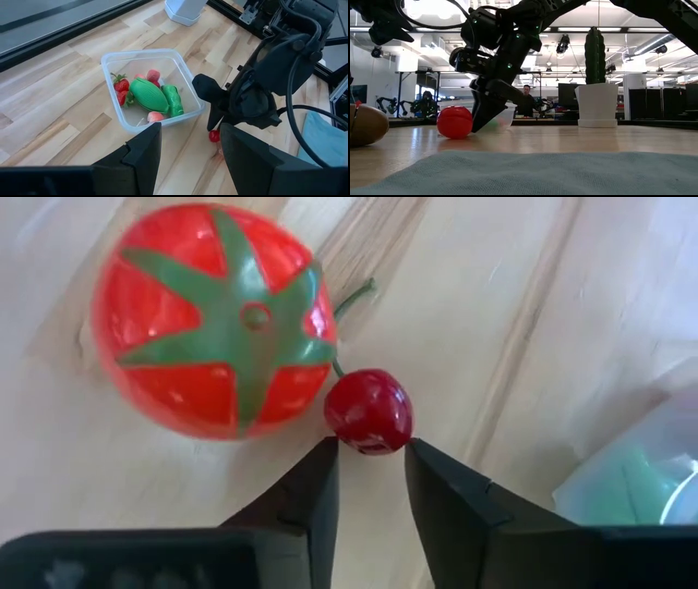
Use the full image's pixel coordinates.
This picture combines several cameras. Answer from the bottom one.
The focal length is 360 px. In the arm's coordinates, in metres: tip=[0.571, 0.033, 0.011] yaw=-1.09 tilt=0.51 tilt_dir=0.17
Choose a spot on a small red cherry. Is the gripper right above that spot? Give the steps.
Small red cherry: pixel (370, 410)
Where the gripper would land: (381, 452)
Error right in the picture ≈ -0.005 m
Error up in the picture ≈ 0.012 m
Picture right, in the arm's axes = (cos(yaw), sin(yaw)) = (cos(-1.09), sin(-1.09)) = (0.462, -0.887)
Picture up, in the arm's axes = (-sin(yaw), cos(yaw)) = (0.887, 0.462)
Move = error right * picture right + error up * picture up = -0.005 * (0.462, -0.887) + 0.012 * (0.887, 0.462) = (0.008, 0.010) m
Target = tip + move = (0.571, 0.033) + (0.008, 0.010) = (0.579, 0.043) m
Distance to move = sqrt(0.008^2 + 0.010^2) = 0.013 m
Lined up (within 0.02 m)? 0.013 < 0.02, so yes
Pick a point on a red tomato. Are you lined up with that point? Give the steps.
Red tomato: pixel (213, 319)
Where the gripper would land: (381, 452)
Error right in the picture ≈ -0.045 m
Error up in the picture ≈ 0.030 m
Picture right, in the arm's axes = (cos(yaw), sin(yaw)) = (cos(-1.09), sin(-1.09)) = (0.462, -0.887)
Picture up, in the arm's axes = (-sin(yaw), cos(yaw)) = (0.887, 0.462)
Move = error right * picture right + error up * picture up = -0.045 * (0.462, -0.887) + 0.030 * (0.887, 0.462) = (0.006, 0.054) m
Target = tip + move = (0.571, 0.033) + (0.006, 0.054) = (0.577, 0.087) m
Distance to move = sqrt(0.006^2 + 0.054^2) = 0.054 m
Lined up (within 0.02 m)? 0.054 >= 0.02, so no
